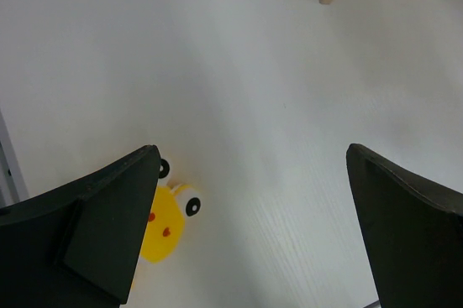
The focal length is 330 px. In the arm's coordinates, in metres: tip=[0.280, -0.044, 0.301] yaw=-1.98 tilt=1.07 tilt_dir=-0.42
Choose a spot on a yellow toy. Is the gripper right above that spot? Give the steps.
Yellow toy: pixel (176, 203)
Going straight down, the gripper lands at: (249, 169)
Error right in the image ≈ -0.084 m
Error up in the image ≈ -0.040 m
Image right, in the arm's axes = (cos(yaw), sin(yaw)) = (cos(-1.98), sin(-1.98)) = (-0.398, -0.917)
Image up, in the arm's axes = (-sin(yaw), cos(yaw)) = (0.917, -0.398)
Move = error right × image right + error up × image up = -0.084 × (-0.398, -0.917) + (-0.040) × (0.917, -0.398) = (-0.003, 0.093) m
Target = tip + move = (0.280, -0.044) + (-0.003, 0.093) = (0.277, 0.049) m
Distance to move = √((-0.003)² + 0.093²) = 0.093 m
Lined up (within 0.02 m)? 0.093 ≥ 0.02, so no
